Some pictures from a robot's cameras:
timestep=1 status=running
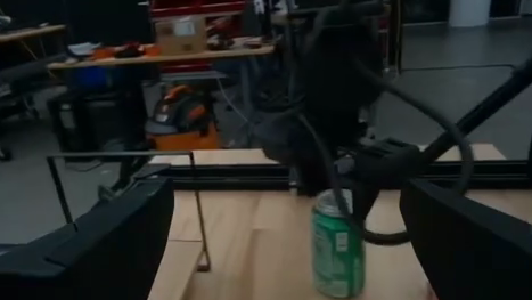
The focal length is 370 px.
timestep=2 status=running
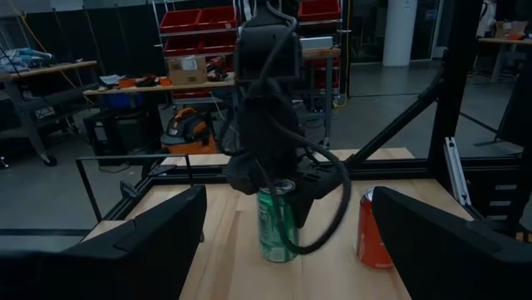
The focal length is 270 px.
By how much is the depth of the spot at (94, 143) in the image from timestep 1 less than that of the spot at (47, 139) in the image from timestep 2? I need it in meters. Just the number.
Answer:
0.76
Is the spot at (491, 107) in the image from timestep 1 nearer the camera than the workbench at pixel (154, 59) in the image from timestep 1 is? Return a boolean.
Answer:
true
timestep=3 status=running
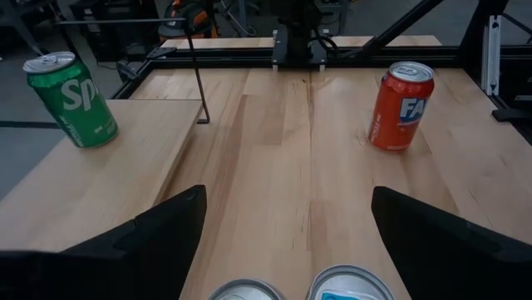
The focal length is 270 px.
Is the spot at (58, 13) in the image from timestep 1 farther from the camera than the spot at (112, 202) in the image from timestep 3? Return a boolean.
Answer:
true
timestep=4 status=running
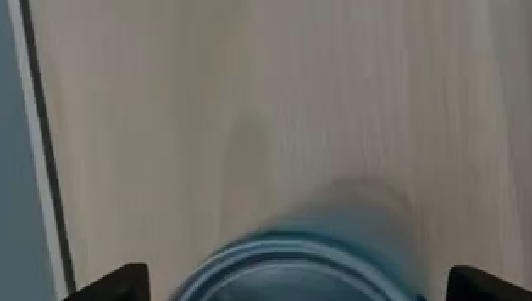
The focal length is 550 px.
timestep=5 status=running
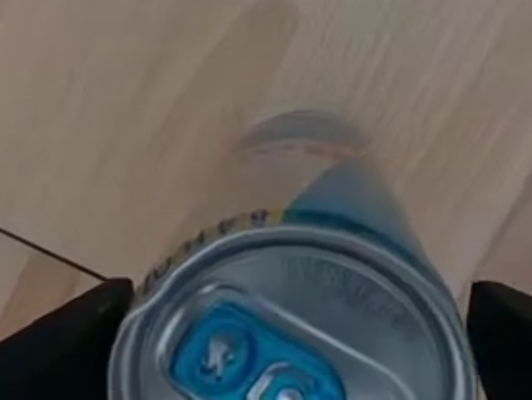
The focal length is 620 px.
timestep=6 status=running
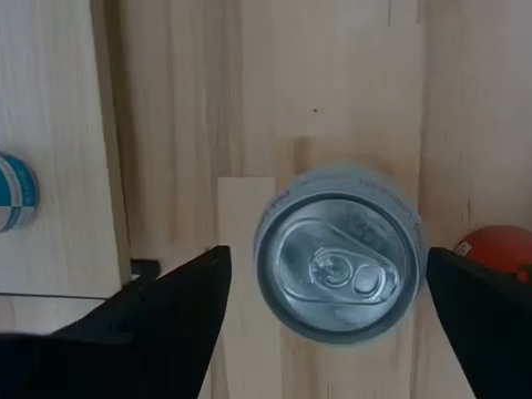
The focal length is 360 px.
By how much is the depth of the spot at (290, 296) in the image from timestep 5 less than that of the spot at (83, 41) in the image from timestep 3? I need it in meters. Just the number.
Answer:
2.95
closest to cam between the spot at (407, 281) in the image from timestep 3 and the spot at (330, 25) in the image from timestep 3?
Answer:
spot at (407, 281) in the image from timestep 3
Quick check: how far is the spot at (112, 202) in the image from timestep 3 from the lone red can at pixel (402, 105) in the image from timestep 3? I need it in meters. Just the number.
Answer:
0.38
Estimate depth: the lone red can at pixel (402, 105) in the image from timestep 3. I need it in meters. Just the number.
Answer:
0.35
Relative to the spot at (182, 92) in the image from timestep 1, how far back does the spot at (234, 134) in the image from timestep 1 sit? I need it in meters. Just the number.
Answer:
0.64
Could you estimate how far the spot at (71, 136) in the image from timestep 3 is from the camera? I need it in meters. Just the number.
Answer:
0.37
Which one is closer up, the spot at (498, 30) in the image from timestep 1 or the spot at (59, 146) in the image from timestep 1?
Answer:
spot at (59, 146) in the image from timestep 1
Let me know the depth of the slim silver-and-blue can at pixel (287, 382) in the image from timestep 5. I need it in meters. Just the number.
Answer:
0.09
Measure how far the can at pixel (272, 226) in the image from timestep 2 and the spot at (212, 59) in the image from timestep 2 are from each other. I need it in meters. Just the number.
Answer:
2.84
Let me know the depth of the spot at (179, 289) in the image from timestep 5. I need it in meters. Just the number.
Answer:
0.09
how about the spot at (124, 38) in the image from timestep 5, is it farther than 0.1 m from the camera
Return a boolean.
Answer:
true
